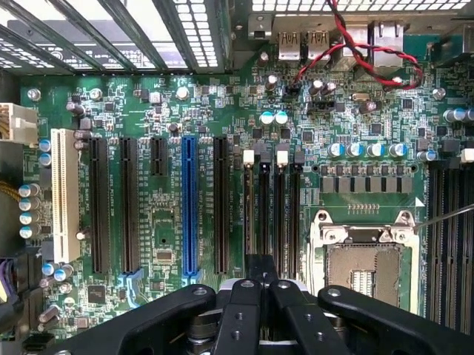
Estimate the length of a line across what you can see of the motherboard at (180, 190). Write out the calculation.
Physical size ≈ 27.0 cm
Opposite edges: (23, 201), (428, 174)
Size in the image = √((428 - 23)² + (201 - 174)²) = 406 px
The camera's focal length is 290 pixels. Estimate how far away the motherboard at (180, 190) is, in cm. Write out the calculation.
Depth = focal length × physical size / size in the image = 290 × 27.0 / 406 = 19.3 cm
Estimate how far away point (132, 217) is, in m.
0.193
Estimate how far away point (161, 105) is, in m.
0.195
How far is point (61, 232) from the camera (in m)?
0.184
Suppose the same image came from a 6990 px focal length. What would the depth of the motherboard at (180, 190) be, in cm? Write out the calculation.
Depth = focal length × physical size / size in the image = 6990 × 27.0 / 406 = 464.9 cm
